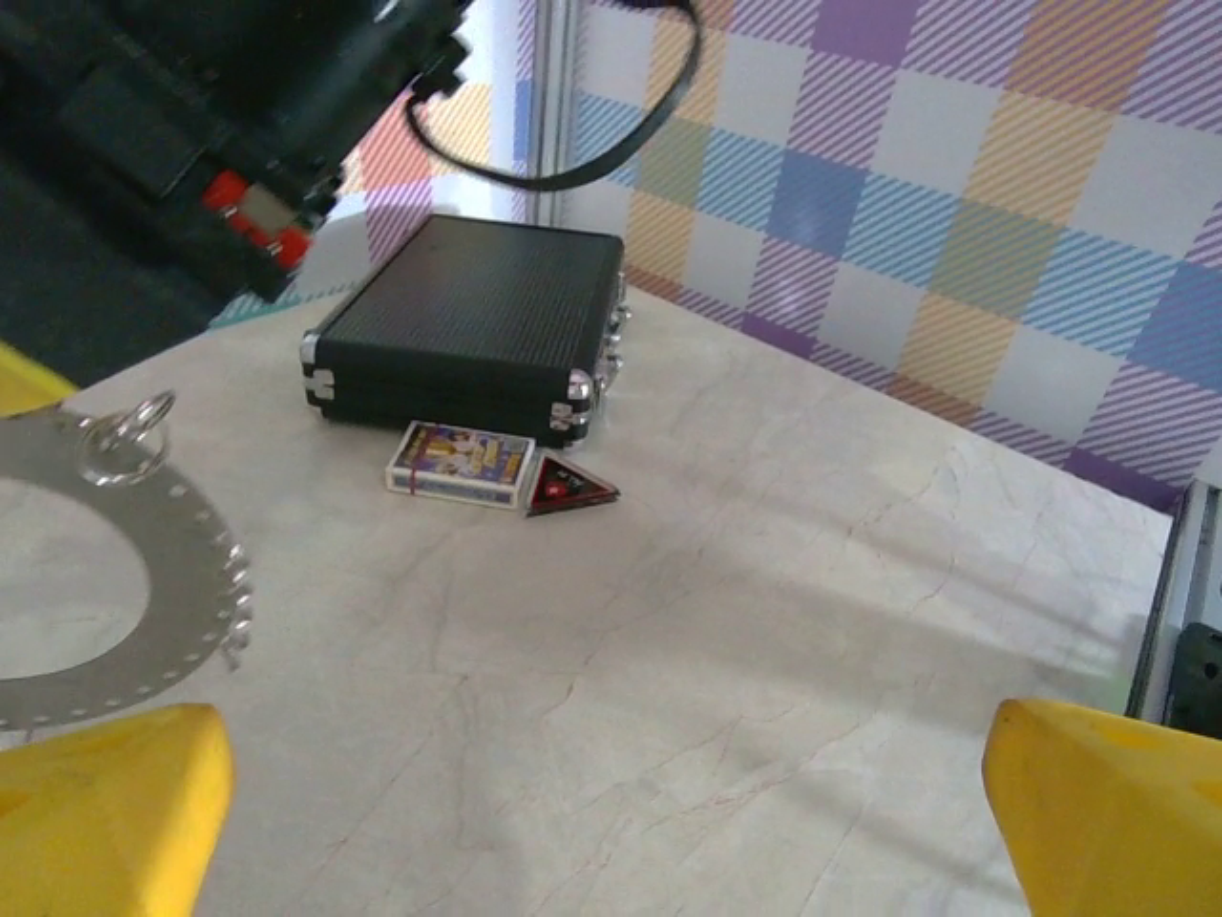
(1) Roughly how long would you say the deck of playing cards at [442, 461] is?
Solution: 3.4in
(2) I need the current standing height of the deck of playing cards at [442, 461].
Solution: 0.7in
